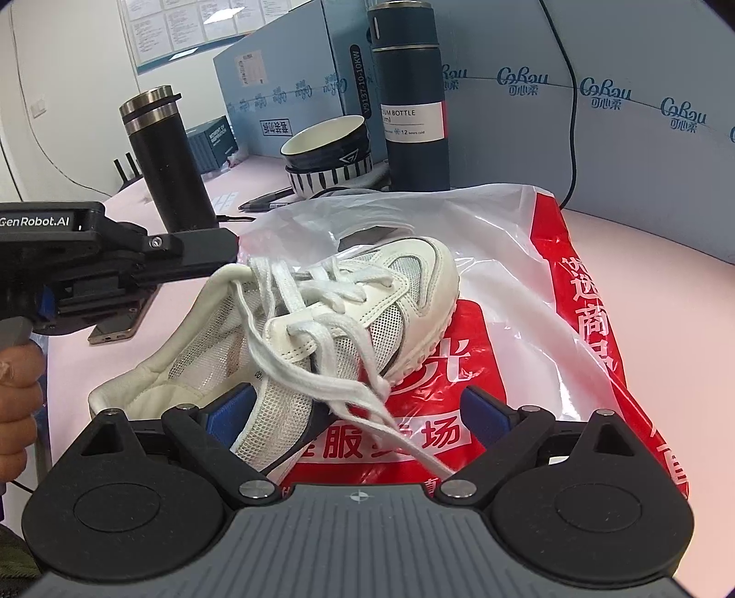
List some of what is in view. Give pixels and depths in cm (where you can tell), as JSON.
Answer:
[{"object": "phone", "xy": [119, 326], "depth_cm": 28.7}, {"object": "loose lace", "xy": [321, 378]}, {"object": "red-and-white plastic bag", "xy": [550, 322], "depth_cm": 19.4}]

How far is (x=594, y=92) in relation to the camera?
0.22 metres

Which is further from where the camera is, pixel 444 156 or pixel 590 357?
pixel 444 156

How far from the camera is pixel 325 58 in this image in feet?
1.29

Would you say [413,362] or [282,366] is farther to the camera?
[413,362]

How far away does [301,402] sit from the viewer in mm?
120

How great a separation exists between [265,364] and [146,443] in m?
0.05

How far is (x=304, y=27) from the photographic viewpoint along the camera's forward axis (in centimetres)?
37.9

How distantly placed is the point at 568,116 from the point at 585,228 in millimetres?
119

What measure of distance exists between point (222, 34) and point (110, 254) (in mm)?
2456

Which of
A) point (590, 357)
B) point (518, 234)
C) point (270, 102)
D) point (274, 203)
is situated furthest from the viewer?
point (270, 102)

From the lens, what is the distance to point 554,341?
0.613ft

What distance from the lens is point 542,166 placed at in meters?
0.31

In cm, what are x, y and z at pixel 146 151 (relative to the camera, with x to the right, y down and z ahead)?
(-24.8, -18.5, 32.0)

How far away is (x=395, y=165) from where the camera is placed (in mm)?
341

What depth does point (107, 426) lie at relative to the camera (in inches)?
2.68

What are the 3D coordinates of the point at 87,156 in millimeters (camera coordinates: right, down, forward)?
(-1556, -877, 1387)

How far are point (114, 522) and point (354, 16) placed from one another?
55.8 centimetres
